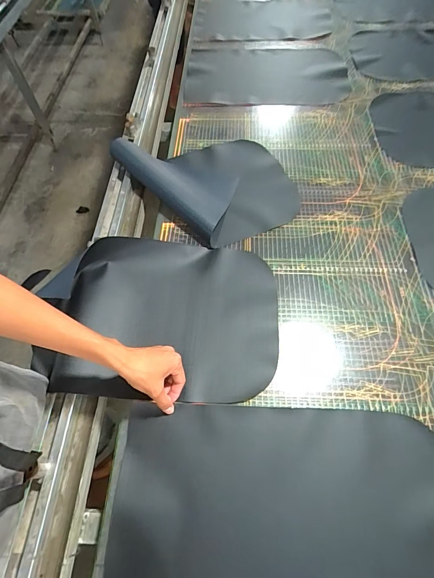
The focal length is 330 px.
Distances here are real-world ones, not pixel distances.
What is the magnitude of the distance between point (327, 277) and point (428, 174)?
456 millimetres

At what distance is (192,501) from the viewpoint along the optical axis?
0.498m

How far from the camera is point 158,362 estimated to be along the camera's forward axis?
498 millimetres

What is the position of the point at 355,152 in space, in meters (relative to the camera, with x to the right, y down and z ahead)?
(0.380, -0.375, 0.896)

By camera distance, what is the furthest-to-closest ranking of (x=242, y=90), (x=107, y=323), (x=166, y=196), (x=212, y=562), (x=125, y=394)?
(x=242, y=90)
(x=166, y=196)
(x=107, y=323)
(x=125, y=394)
(x=212, y=562)

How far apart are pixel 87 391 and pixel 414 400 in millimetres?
552

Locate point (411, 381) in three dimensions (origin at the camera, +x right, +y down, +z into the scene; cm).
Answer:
(33.9, 16.1, 56.7)

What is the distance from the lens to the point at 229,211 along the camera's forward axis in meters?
0.768

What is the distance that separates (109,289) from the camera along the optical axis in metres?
0.646

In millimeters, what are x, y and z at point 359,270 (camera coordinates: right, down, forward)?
(299, -39, 685)

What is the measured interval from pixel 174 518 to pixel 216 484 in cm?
7.7

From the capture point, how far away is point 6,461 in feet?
1.230

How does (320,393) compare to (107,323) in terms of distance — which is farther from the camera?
(107,323)

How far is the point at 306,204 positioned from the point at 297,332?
1.107 feet

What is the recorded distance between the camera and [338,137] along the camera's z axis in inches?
36.88

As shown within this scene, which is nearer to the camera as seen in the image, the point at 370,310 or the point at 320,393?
the point at 320,393

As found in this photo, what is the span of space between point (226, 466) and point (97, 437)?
21.8 cm

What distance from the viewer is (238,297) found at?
25.36 inches

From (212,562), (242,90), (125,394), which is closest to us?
(212,562)

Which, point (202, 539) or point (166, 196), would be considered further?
point (166, 196)

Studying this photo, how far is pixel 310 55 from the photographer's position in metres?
1.179

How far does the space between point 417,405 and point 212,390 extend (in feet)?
1.133

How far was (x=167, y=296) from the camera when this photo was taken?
2.131ft
